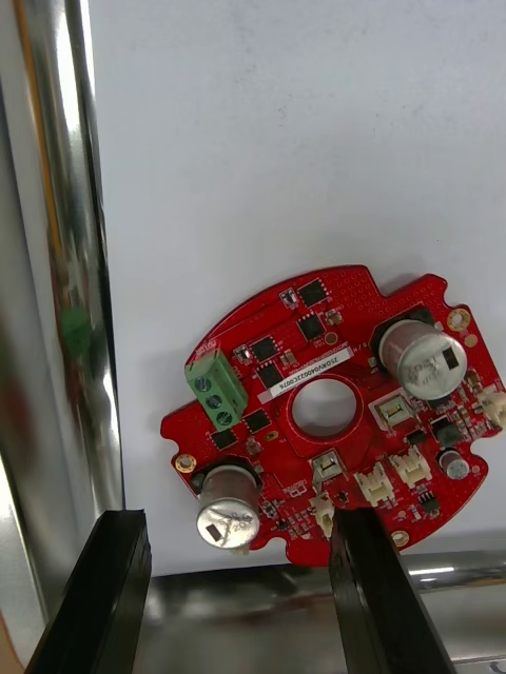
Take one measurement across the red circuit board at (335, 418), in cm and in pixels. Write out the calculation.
True size ≈ 7.4 cm
Edges: (261, 487), (461, 305)
Size in pixels = √((461 - 261)² + (487 - 305)²) = 270 px
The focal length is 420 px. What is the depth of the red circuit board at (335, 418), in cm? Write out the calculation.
Distance from the camera = focal length · true size / size in pixels = 420 · 7.4 / 270 = 11.5 cm
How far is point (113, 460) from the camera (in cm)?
12.1
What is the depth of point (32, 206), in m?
0.085
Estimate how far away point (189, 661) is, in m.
0.127
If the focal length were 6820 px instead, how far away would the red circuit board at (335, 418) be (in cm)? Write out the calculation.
Distance from the camera = focal length · true size / size in pixels = 6820 · 7.4 / 270 = 186.9 cm
